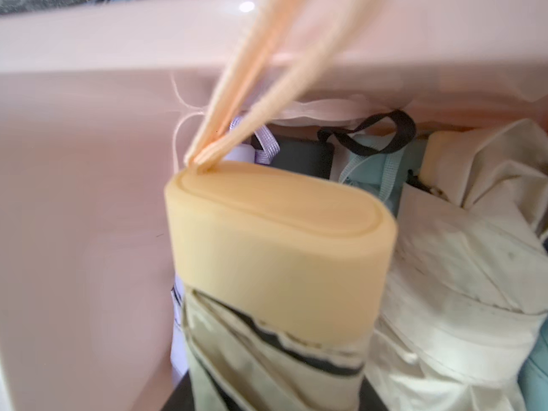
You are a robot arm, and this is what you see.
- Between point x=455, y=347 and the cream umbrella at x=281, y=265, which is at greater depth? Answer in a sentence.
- Between point x=455, y=347 and the cream umbrella at x=281, y=265, the greater distance from the camera belongs to point x=455, y=347.
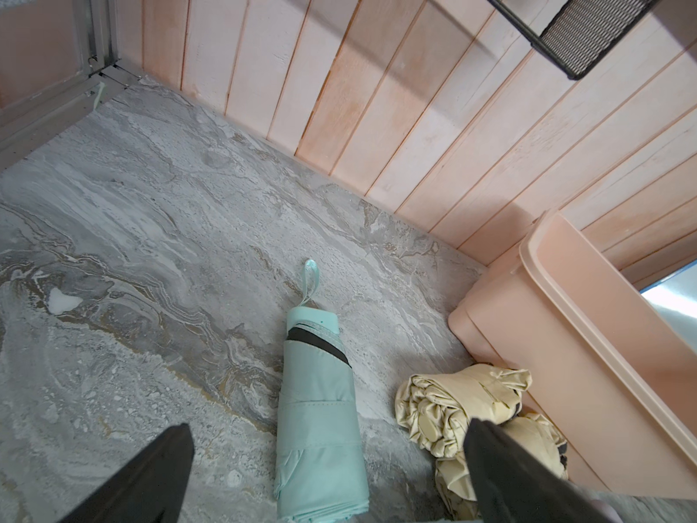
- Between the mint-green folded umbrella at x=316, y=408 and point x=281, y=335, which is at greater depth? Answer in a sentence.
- Between the mint-green folded umbrella at x=316, y=408 and point x=281, y=335, the greater distance from the camera belongs to point x=281, y=335.
